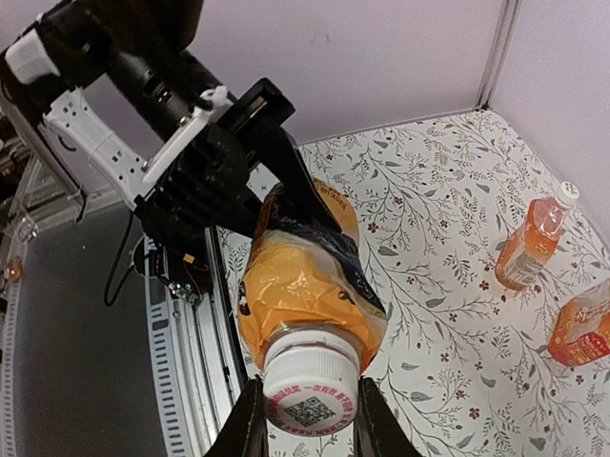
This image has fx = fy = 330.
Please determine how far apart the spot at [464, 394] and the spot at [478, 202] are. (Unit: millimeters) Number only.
343
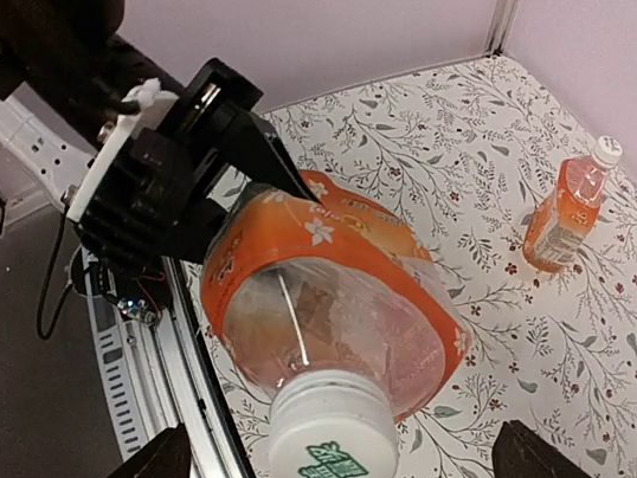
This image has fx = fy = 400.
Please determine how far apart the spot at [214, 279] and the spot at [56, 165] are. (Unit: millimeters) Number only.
325
